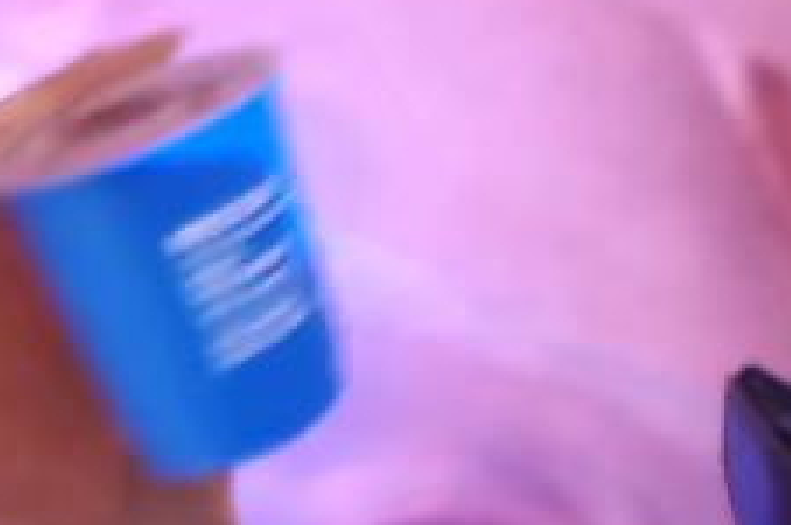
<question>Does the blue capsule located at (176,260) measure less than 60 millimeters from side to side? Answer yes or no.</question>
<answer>yes</answer>
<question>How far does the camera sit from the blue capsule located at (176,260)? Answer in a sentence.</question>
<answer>From the viewpoint of this photo, the blue capsule located at (176,260) is 15.5 centimeters away.</answer>
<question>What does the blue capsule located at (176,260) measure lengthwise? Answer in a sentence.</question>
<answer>The real-world length of the blue capsule located at (176,260) comes to approximately 4.3 centimeters.</answer>
